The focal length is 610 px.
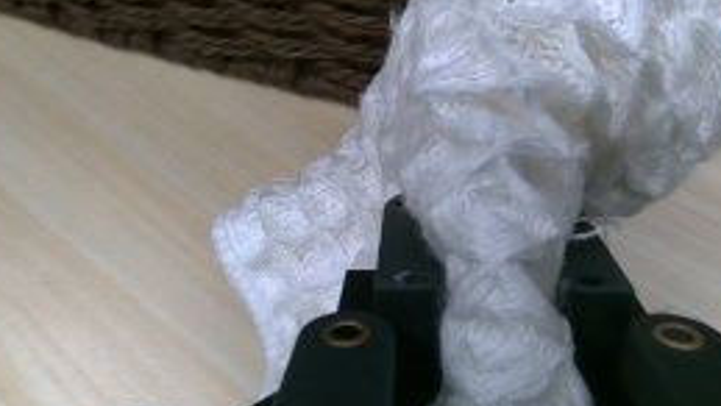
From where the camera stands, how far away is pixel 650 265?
0.528 feet

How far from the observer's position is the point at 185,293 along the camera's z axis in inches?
6.81

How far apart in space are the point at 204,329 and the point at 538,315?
0.115m

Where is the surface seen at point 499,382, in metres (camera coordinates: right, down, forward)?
(0.017, 0.021, 0.071)

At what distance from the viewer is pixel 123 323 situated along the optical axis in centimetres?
17.1

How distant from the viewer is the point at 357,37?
163mm

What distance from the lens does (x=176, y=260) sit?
17.8 centimetres

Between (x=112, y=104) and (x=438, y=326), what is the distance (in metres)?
0.163

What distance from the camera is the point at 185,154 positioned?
193mm

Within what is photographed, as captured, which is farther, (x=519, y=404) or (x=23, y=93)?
(x=23, y=93)

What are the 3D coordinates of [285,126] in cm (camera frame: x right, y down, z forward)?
(-2.3, -2.4, 19.4)

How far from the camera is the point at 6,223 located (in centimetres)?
18.9

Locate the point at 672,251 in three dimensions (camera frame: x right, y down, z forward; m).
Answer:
(0.087, 0.014, 0.162)

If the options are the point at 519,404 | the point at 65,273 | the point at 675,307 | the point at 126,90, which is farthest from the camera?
the point at 126,90

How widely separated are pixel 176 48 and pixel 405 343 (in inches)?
6.07

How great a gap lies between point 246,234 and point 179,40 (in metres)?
0.094

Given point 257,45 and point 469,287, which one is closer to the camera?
point 469,287

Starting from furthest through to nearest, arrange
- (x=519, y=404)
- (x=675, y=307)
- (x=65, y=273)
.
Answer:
1. (x=65, y=273)
2. (x=675, y=307)
3. (x=519, y=404)

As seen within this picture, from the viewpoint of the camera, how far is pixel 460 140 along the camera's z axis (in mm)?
80

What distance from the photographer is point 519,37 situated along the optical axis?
0.076 m

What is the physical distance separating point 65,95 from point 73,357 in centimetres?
8.9

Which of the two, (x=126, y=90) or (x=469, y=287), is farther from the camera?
(x=126, y=90)
